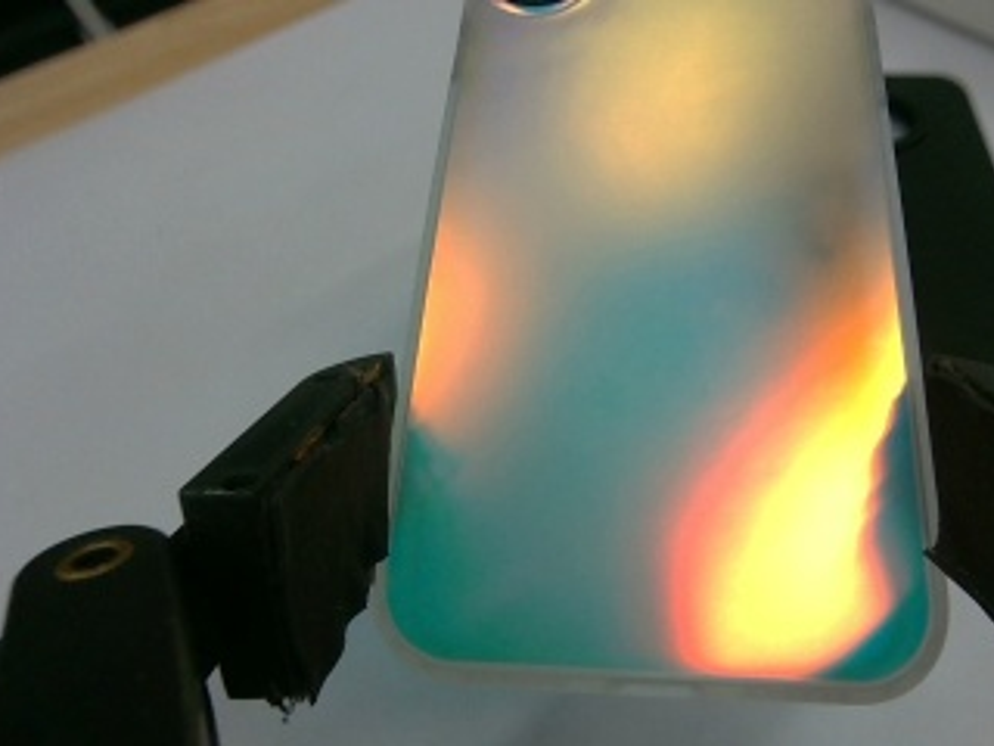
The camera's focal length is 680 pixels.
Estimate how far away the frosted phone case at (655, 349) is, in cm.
9.5
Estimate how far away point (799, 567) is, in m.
0.085
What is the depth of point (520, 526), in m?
0.089
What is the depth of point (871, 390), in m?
0.090
